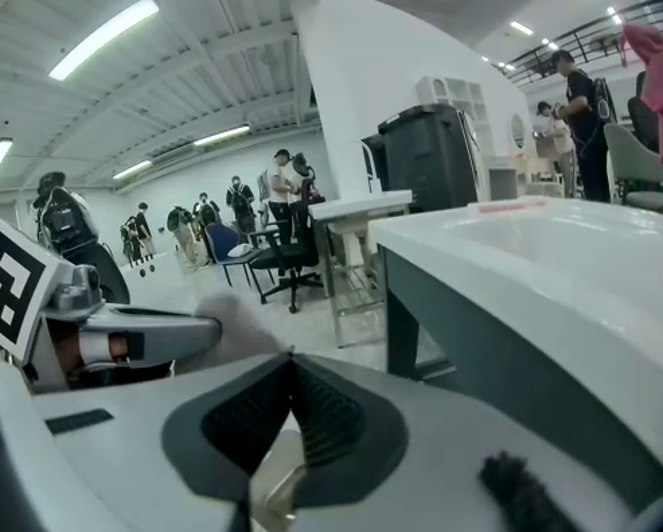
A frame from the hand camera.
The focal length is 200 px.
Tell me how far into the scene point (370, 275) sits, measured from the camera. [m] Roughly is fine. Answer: About 1.27 m.
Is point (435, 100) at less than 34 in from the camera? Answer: No.
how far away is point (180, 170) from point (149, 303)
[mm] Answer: Roughly 3023 mm.
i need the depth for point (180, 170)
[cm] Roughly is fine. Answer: Roughly 325 cm.
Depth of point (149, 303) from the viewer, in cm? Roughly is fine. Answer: Maybe 187 cm.
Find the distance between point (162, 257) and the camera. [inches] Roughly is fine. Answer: Approximately 89 in.
